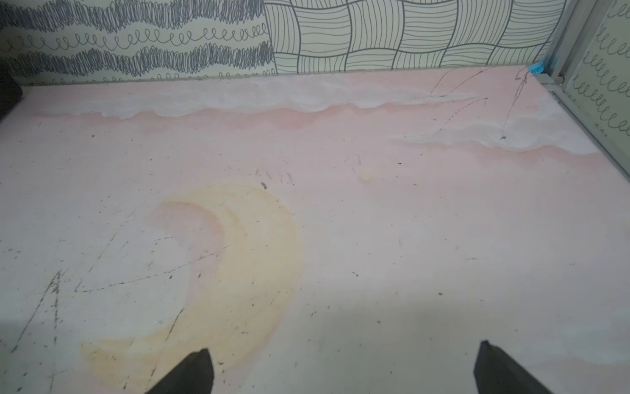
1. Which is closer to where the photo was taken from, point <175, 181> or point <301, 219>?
point <301, 219>
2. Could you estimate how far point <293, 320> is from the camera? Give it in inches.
approximately 7.0 inches
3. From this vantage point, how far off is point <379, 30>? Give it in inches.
approximately 14.8 inches
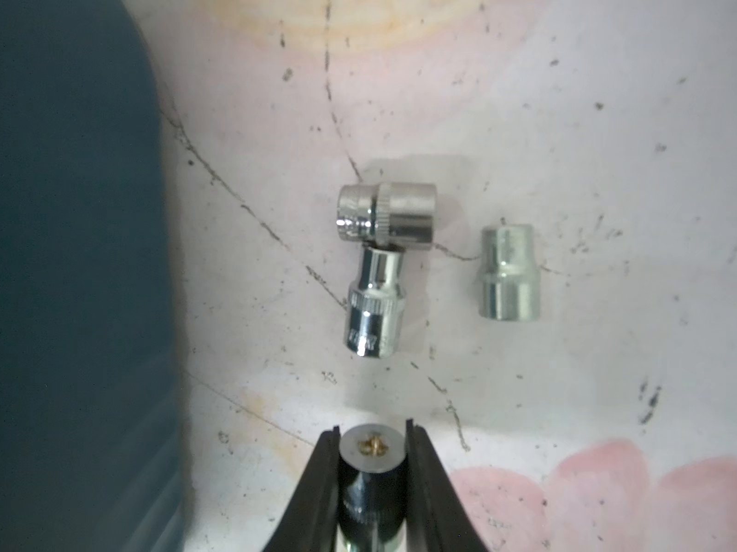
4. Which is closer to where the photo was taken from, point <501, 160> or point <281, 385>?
point <501, 160>
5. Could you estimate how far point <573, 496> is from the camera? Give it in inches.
approximately 4.3 inches
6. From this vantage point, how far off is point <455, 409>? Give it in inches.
approximately 4.2 inches
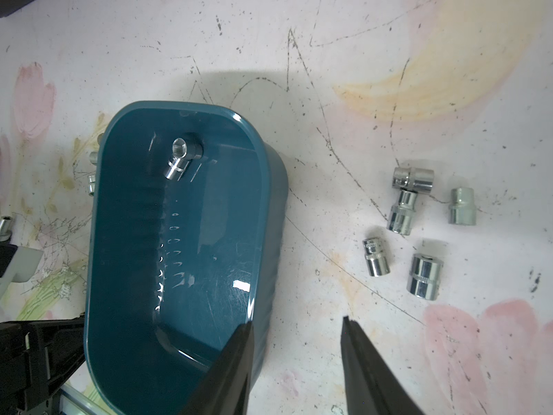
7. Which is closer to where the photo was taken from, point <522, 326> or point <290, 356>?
point <522, 326>
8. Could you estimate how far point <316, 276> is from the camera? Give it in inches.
approximately 8.0 inches
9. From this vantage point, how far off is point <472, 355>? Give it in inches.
approximately 6.2 inches
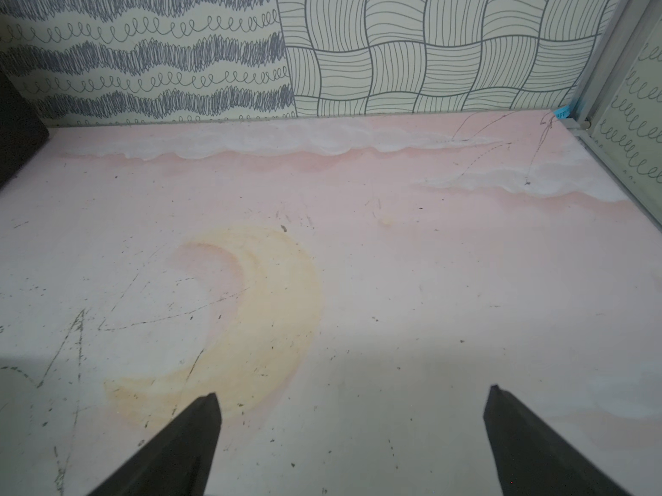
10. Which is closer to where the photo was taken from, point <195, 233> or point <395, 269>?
point <395, 269>
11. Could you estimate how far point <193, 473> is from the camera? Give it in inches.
approximately 3.4 inches
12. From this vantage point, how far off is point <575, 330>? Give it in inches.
approximately 6.9 inches
